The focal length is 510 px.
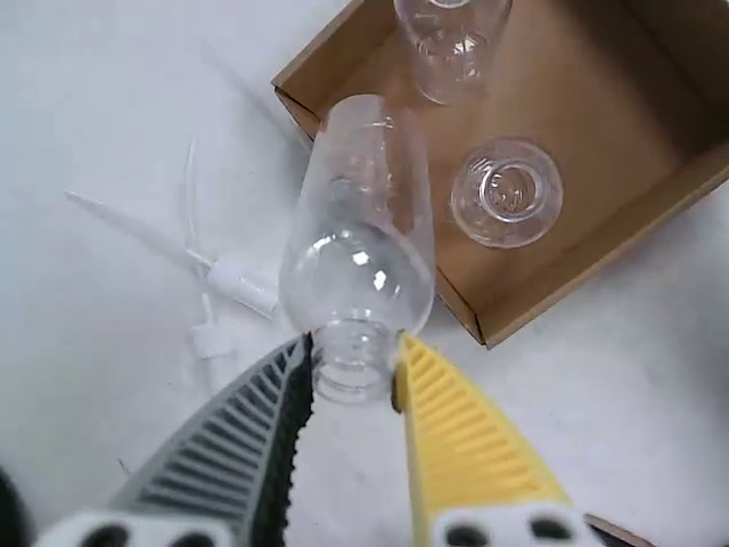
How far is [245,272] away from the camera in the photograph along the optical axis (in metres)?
0.294

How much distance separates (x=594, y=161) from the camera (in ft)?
0.847

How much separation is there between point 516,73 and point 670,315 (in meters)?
0.144

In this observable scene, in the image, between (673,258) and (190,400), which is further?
(190,400)

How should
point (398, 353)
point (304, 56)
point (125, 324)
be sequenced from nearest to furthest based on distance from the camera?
point (398, 353) → point (304, 56) → point (125, 324)

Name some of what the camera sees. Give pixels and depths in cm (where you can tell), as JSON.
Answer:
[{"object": "clear round plastic bottle", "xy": [359, 244]}, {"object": "brown cardboard box", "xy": [604, 103], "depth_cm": 25.6}, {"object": "long thin tube", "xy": [234, 284], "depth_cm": 29.4}, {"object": "white table", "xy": [92, 137], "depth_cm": 30.1}, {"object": "small open clear bottle", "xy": [507, 192]}]

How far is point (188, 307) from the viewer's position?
300 millimetres

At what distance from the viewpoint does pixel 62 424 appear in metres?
0.319

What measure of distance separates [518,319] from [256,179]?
161 millimetres

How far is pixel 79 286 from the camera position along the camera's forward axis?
12.20 inches

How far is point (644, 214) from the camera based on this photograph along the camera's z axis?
9.01 inches

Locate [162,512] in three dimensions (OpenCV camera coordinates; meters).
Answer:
(-0.031, 0.036, 0.079)

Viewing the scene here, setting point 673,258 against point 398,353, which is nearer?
point 398,353

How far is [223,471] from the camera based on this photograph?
87 millimetres

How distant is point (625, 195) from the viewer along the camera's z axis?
0.257m

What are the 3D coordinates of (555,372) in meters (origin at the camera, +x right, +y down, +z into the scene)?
(0.100, 0.051, 0.270)

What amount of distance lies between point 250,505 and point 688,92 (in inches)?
10.69
